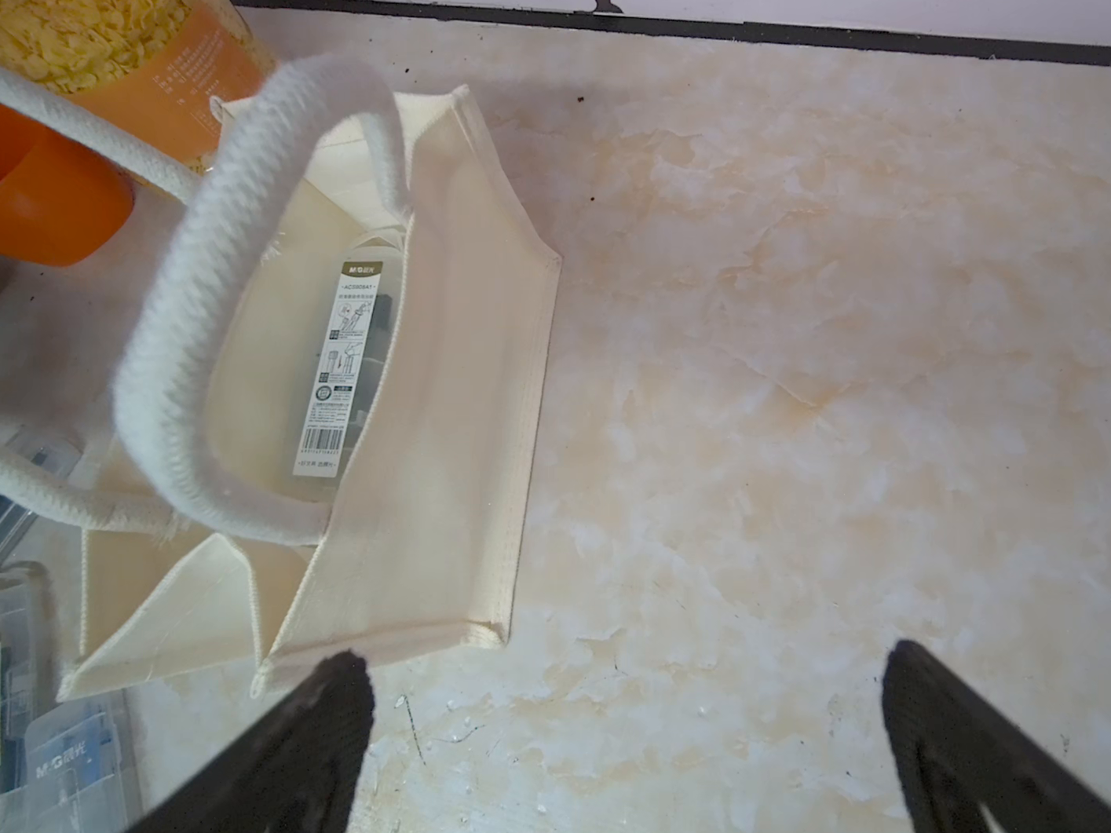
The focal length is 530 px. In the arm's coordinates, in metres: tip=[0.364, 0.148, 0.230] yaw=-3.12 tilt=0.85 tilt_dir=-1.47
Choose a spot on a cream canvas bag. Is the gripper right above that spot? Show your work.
Cream canvas bag: at (431, 434)
Where the gripper would land: (665, 635)
Error right in the picture ≈ -0.099 m
Error up in the picture ≈ 0.079 m
Picture right, in the arm's axes = (cos(yaw), sin(yaw)) = (cos(-3.12), sin(-3.12)) = (-1.000, -0.022)
Picture up, in the arm's axes = (-sin(yaw), cos(yaw)) = (0.022, -1.000)
Move = error right × picture right + error up × picture up = -0.099 × (-1.000, -0.022) + 0.079 × (0.022, -1.000) = (0.101, -0.077) m
New position = tip + move = (0.364, 0.148) + (0.101, -0.077) = (0.465, 0.071) m
Length of the move = √(0.101² + (-0.077)²) = 0.127 m
Lined up (within 0.02 m)? 0.127 ≥ 0.02, so no
